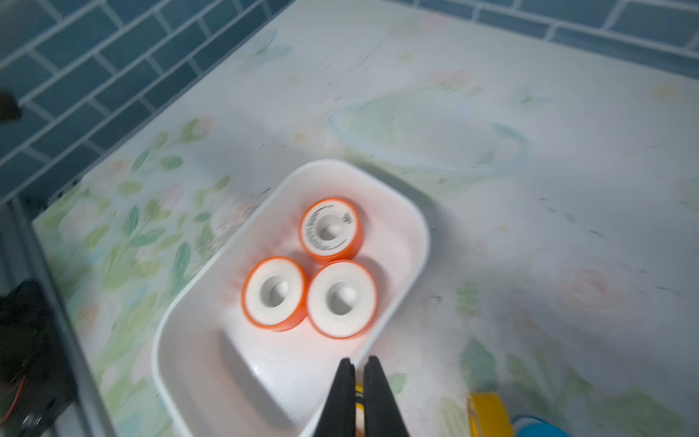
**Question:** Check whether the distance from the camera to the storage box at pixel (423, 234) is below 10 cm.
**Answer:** no

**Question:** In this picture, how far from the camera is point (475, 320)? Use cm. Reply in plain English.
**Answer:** Point (475, 320) sits 24.1 cm from the camera.

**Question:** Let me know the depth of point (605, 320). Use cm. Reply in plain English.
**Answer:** Looking through the camera, point (605, 320) is about 22.5 cm away.

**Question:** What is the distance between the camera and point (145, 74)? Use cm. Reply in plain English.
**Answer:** Measured from the camera, point (145, 74) is 49.3 cm away.

